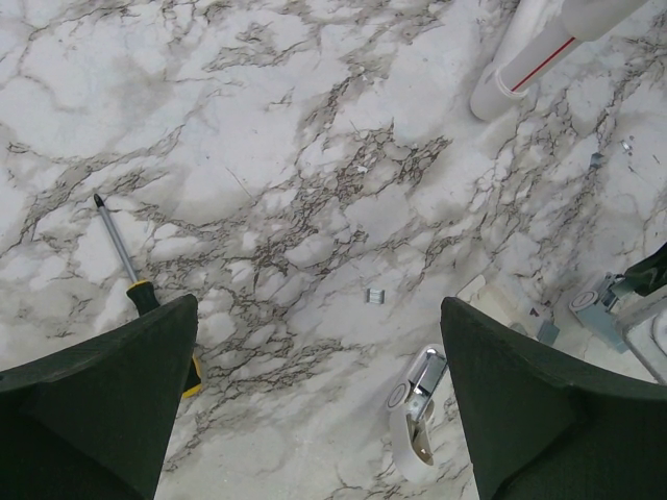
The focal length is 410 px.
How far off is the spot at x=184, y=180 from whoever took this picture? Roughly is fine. 31 cm
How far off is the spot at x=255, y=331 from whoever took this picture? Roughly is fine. 31 cm
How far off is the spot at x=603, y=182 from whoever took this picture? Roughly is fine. 40 cm
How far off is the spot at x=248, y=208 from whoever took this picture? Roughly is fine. 32 cm
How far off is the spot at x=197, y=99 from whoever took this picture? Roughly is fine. 33 cm
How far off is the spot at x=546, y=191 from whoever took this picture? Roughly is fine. 39 cm
